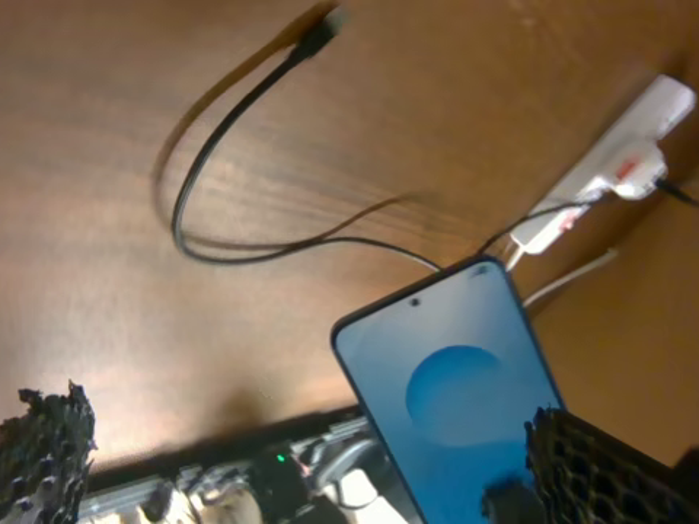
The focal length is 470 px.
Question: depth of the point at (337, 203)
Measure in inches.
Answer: around 12.7 inches

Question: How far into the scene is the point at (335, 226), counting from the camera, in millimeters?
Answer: around 341 millimeters

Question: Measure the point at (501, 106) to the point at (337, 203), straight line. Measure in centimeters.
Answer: around 14.1 centimeters

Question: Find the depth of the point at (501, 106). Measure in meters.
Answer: around 0.349 meters

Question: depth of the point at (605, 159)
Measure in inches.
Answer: around 18.8 inches

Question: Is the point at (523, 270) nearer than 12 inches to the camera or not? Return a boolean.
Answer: false

